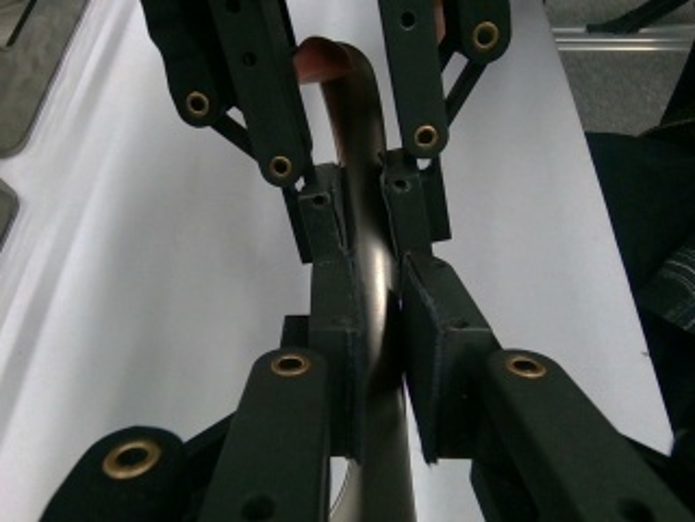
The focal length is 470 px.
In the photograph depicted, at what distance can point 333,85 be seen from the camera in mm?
125

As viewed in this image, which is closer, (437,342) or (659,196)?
(437,342)

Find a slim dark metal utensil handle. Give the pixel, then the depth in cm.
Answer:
(365, 98), 12.2 cm

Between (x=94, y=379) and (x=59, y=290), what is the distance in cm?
4.5

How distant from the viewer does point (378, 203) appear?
0.11 meters

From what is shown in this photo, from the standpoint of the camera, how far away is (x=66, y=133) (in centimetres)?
23.8

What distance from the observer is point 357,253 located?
104mm

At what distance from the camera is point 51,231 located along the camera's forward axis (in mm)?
209

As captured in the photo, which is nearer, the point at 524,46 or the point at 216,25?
the point at 216,25

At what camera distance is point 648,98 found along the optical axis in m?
1.16

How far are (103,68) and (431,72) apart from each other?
0.23 metres

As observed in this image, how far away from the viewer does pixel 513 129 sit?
9.00 inches

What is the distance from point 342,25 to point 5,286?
0.714 feet

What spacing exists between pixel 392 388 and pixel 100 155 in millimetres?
205

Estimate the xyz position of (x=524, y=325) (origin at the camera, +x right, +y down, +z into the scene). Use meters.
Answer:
(0.067, 0.024, 0.181)

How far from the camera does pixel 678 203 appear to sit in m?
0.30

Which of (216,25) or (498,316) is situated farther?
(498,316)

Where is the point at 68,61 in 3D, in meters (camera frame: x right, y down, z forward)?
(-0.159, -0.113, 0.263)
